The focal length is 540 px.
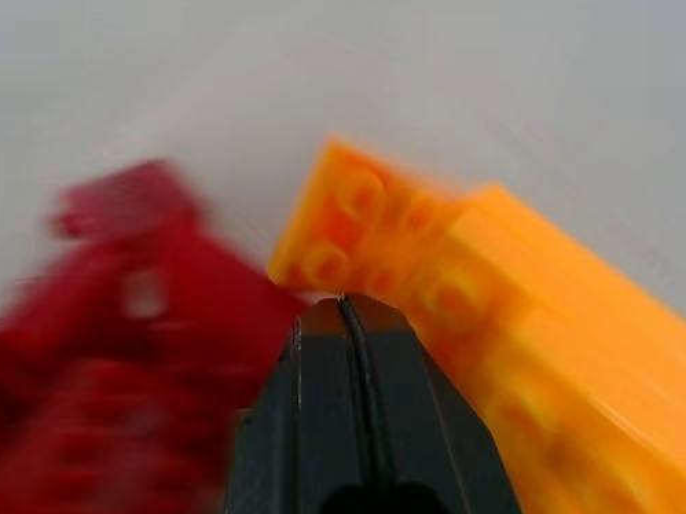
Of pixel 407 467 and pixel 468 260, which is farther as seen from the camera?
pixel 468 260

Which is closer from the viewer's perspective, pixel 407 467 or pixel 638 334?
pixel 407 467

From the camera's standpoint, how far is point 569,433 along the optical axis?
0.082 meters

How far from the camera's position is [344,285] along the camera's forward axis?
0.354ft

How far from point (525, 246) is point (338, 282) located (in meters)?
0.036

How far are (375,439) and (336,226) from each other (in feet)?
0.176

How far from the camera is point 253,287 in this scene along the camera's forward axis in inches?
4.34

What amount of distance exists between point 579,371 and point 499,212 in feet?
0.121

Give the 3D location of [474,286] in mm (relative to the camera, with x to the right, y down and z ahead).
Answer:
(23, 5, 95)

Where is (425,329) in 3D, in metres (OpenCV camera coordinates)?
(0.015, 0.014, 0.103)

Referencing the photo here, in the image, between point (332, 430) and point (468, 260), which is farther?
point (468, 260)

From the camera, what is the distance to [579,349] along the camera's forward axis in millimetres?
86

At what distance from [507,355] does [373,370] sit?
3.1 cm

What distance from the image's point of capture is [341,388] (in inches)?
2.52

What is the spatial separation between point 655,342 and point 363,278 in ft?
0.169

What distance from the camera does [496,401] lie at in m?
0.090

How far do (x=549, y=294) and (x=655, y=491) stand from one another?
33mm

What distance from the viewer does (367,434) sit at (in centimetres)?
6.1

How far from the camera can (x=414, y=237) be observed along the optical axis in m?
0.105

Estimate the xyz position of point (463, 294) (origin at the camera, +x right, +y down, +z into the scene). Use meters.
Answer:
(0.021, 0.007, 0.096)

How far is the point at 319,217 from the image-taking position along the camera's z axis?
107mm
